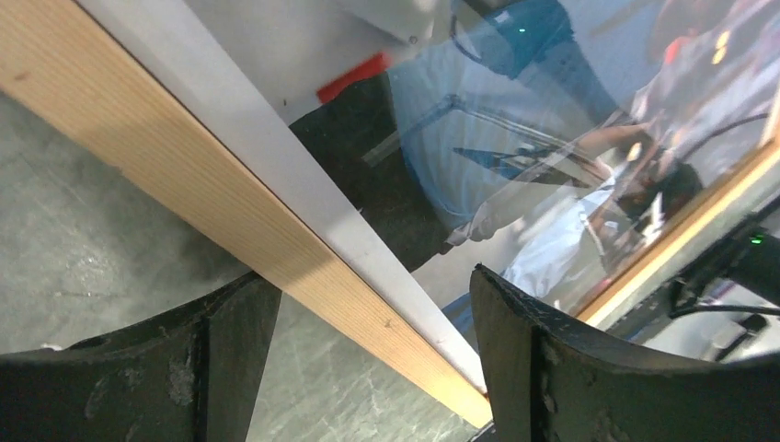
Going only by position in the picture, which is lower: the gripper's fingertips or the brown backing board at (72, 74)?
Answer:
The gripper's fingertips
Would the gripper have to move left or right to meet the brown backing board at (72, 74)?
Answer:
Left
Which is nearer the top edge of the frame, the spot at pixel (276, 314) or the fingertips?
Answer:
The fingertips
